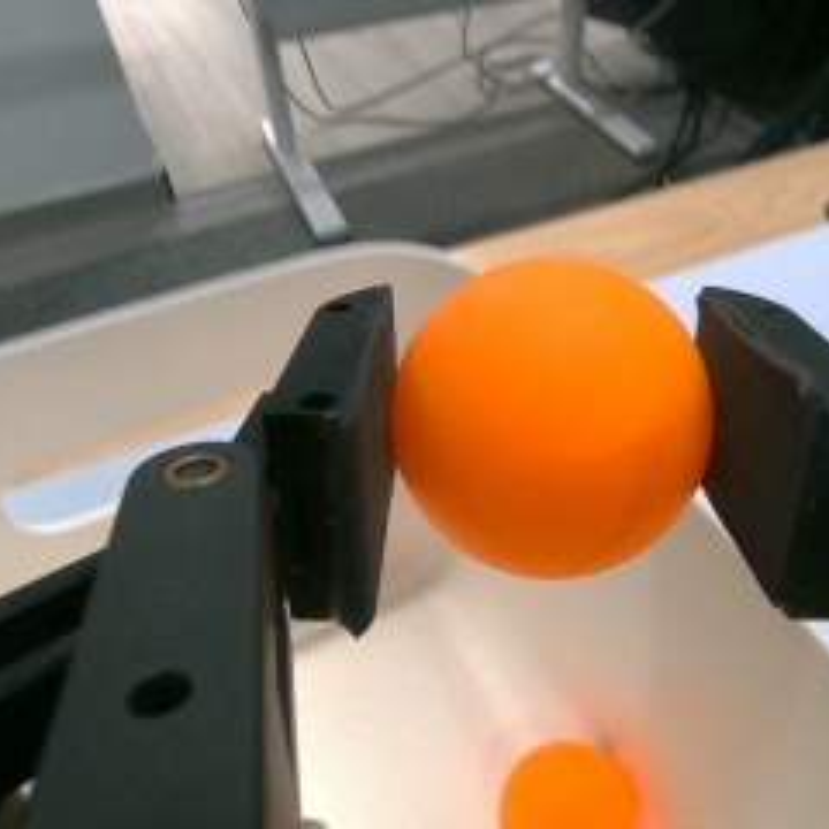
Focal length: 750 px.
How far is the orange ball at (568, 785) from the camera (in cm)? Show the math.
Real size: about 4.0 cm
Edges: (506, 785), (633, 785)
Size in the image = 633 - 506 = 127 px
Distance from the camera = focal length * real size / size in the image = 750 * 4.0 / 127 = 23.6 cm
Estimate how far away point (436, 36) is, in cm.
232.8
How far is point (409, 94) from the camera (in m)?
2.068
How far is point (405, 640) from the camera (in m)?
0.278
